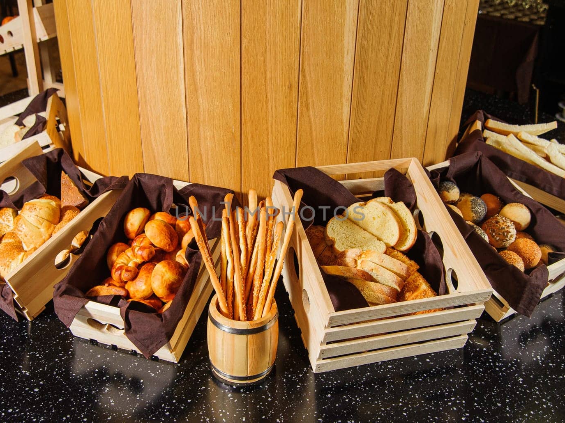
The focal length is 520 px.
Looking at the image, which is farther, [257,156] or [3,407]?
[257,156]

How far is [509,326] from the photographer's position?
1.31 meters

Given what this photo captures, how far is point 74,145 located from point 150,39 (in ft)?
1.67

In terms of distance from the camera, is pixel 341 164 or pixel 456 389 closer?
pixel 456 389

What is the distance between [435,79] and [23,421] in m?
1.28

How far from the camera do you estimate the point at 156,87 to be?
132cm

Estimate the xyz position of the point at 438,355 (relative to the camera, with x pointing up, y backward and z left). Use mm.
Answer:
(-335, -1214, -362)

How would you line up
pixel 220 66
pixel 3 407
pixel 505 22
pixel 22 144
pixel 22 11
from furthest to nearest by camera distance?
pixel 505 22, pixel 22 11, pixel 22 144, pixel 220 66, pixel 3 407

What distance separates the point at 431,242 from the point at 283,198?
379mm

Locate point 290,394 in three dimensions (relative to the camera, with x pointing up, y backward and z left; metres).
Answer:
(-0.39, -1.10, -0.02)

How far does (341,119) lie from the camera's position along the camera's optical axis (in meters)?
1.39

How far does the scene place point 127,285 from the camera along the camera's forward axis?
1159 millimetres

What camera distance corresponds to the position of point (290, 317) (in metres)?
1.29

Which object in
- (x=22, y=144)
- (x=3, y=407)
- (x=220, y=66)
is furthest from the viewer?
(x=22, y=144)

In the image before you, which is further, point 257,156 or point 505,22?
point 505,22

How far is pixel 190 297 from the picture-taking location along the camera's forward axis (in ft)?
3.78

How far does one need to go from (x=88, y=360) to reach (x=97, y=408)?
0.14 m

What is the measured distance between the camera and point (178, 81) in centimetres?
130

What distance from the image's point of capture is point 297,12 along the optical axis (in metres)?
1.23

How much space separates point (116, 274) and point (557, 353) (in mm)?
1052

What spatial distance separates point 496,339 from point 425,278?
0.22m

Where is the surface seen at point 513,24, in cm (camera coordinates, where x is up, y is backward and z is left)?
(101, -284, -125)

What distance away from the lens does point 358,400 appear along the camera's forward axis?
3.59 ft
